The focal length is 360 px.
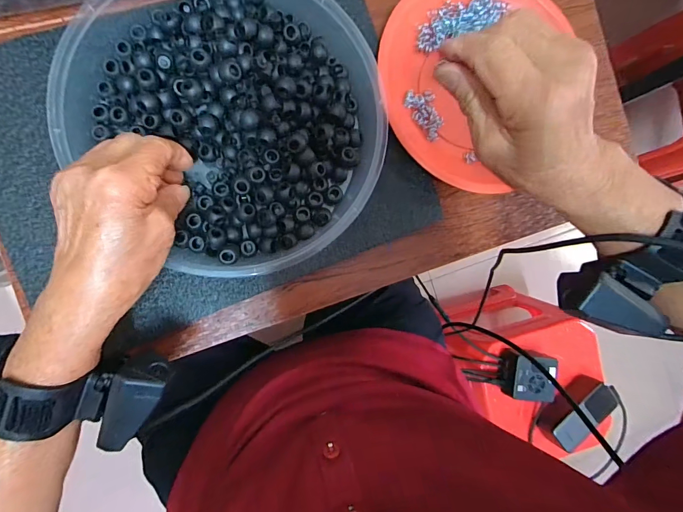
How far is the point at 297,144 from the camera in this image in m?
0.271

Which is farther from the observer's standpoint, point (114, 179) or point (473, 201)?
point (473, 201)

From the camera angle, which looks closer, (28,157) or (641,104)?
(28,157)

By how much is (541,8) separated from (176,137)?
34.4 centimetres

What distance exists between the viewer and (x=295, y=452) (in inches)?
10.70

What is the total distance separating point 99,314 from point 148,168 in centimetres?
8.8

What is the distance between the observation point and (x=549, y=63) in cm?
18.7

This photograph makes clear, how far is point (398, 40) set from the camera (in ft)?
1.017

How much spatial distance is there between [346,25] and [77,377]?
1.005ft

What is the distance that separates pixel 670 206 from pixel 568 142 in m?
0.087

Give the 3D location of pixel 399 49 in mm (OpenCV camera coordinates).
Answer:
(50, -178, 312)

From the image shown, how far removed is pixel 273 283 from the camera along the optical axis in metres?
0.306

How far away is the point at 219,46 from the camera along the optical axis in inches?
10.32

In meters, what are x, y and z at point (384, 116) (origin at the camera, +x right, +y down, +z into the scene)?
(0.034, -0.112, 0.291)

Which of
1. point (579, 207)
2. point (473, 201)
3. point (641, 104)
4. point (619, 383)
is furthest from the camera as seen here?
point (641, 104)

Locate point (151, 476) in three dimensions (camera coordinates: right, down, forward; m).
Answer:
(-0.206, 0.239, 0.392)

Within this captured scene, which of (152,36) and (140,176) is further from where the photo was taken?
(152,36)

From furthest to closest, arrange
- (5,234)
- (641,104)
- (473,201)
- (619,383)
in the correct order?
(641,104), (619,383), (473,201), (5,234)

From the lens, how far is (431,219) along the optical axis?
0.335m

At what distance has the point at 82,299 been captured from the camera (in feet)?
0.651

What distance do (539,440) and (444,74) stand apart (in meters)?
0.652

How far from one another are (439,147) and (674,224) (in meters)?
0.180

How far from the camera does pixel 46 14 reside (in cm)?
28.7
